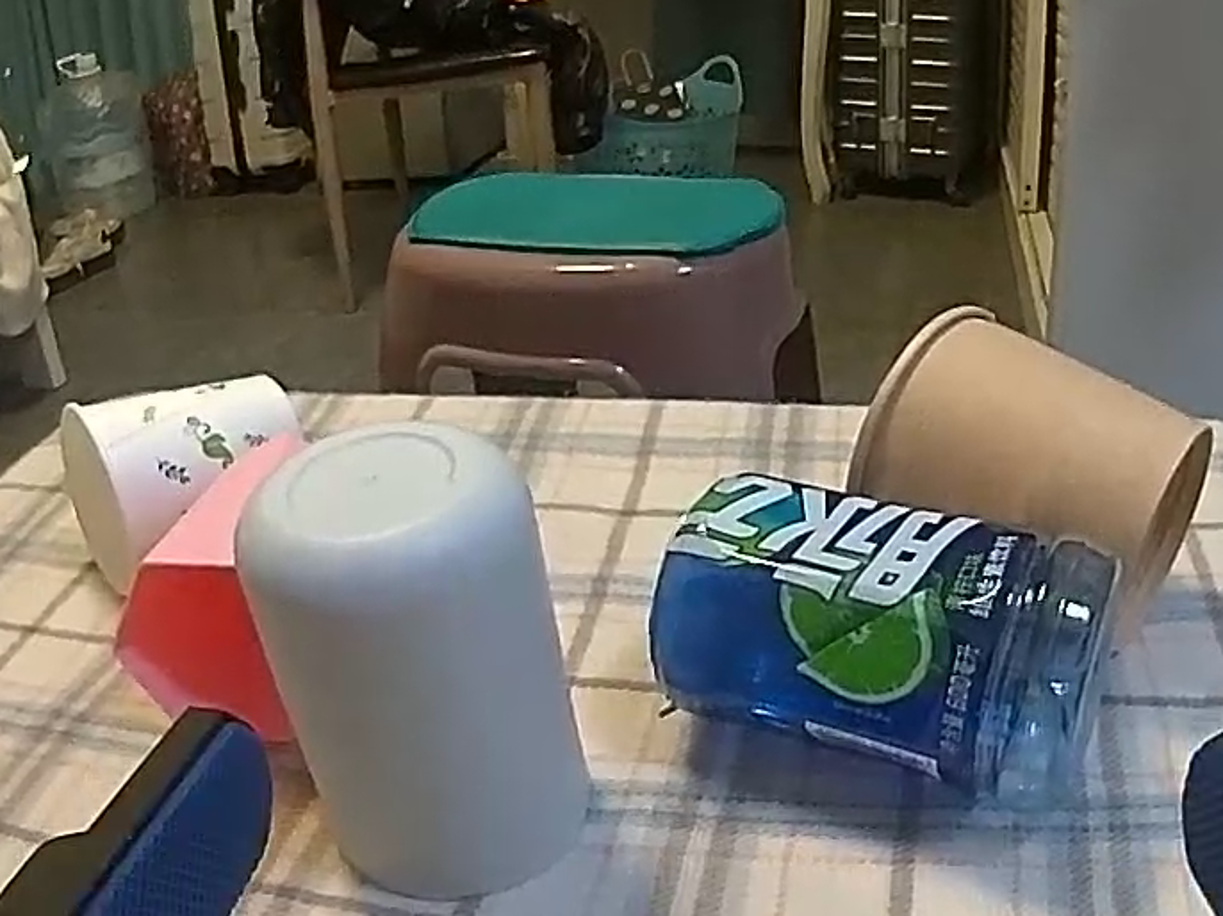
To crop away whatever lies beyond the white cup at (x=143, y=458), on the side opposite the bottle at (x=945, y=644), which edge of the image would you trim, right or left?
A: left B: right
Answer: A
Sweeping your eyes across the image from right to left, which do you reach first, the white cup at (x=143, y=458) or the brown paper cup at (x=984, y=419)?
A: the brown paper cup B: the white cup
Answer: A
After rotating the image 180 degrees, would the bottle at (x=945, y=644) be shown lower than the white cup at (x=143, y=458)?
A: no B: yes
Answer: A
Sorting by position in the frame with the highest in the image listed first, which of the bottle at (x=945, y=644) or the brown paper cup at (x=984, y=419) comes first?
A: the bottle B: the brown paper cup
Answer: B
